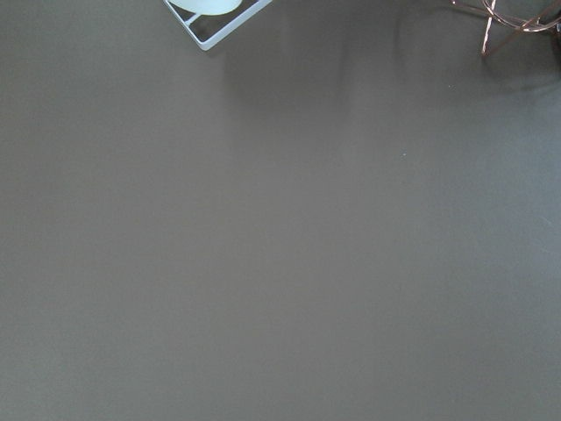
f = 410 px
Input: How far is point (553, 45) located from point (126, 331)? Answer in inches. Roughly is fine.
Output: roughly 19 in
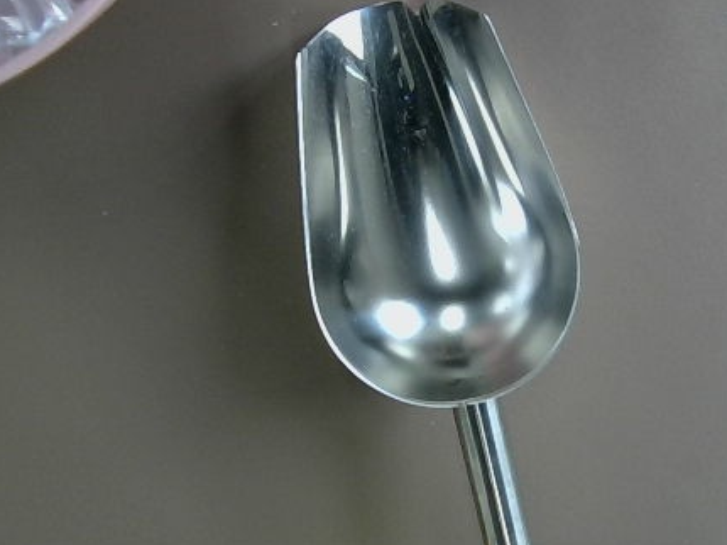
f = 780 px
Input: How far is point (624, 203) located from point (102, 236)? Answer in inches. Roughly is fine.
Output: roughly 8 in
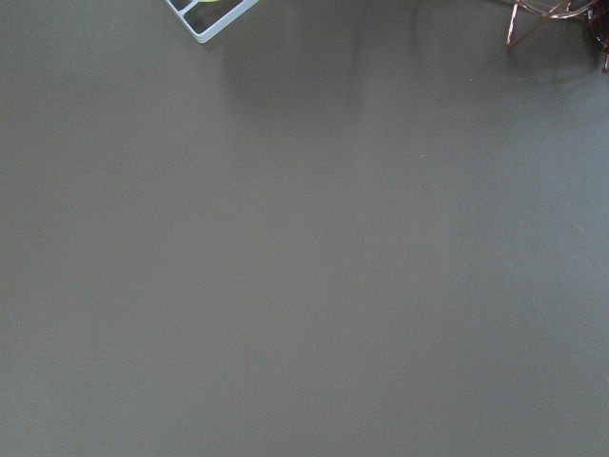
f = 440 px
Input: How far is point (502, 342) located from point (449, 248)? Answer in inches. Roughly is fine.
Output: roughly 4 in
